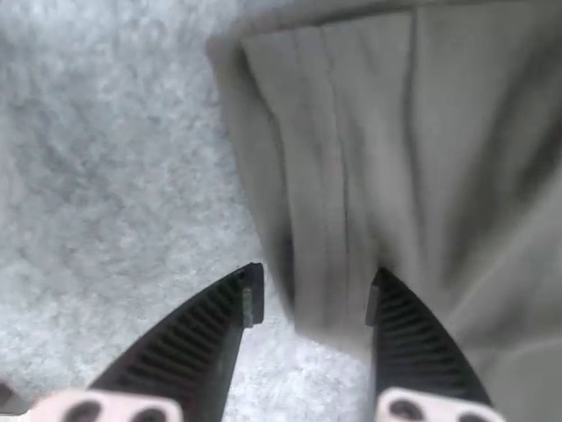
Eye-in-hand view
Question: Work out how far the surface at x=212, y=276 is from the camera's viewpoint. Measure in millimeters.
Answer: approximately 150 mm

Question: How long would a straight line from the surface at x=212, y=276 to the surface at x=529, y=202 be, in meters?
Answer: approximately 0.109 m

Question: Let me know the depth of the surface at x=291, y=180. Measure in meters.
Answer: approximately 0.121 m

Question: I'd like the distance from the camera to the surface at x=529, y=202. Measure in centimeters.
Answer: approximately 11.9 cm

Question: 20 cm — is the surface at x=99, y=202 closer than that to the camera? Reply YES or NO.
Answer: YES

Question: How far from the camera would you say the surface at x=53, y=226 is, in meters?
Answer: approximately 0.128 m

